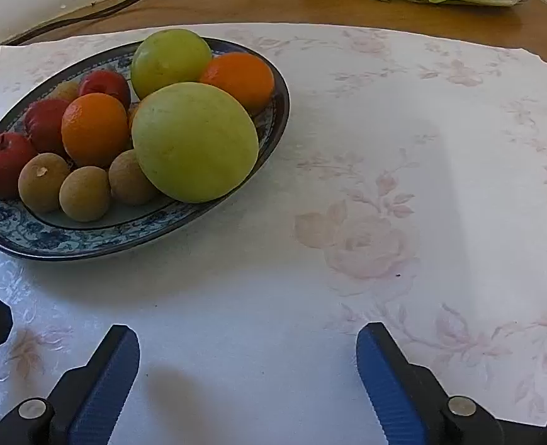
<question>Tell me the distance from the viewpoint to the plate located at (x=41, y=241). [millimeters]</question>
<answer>The plate located at (x=41, y=241) sits about 145 mm away.</answer>
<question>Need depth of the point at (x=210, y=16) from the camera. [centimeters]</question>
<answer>31.7 cm or so.</answer>
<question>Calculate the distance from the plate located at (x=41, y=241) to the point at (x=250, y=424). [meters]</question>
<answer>Estimated: 0.112 m.</answer>
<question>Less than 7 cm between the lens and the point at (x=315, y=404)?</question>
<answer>No</answer>
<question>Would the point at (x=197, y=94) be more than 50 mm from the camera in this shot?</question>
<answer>Yes</answer>
